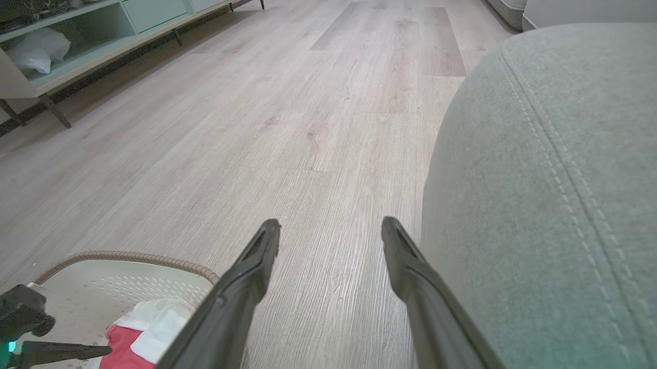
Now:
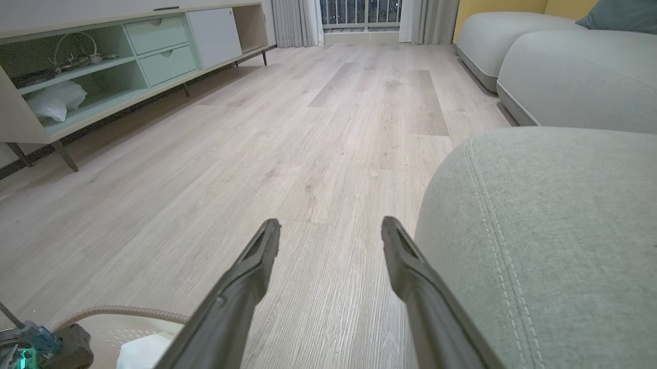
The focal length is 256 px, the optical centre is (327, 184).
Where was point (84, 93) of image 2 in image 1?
[68, 42]
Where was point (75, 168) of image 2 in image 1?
[67, 124]
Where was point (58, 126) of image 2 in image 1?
[43, 79]
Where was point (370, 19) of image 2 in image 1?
out of view
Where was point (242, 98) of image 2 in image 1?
[238, 44]
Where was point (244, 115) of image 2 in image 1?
[240, 62]
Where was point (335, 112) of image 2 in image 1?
[340, 55]
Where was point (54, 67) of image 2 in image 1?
[30, 13]
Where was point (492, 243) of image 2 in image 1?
[550, 149]
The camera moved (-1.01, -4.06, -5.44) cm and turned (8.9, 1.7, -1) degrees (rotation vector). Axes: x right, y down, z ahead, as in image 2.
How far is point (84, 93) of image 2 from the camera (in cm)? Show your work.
In image 1: (68, 42)
Lens distortion: too large to triangulate
Depth by eye ≈ 107.7 cm
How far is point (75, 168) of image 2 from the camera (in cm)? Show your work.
In image 1: (67, 124)
Lens distortion: too large to triangulate
Depth by eye ≈ 100.3 cm
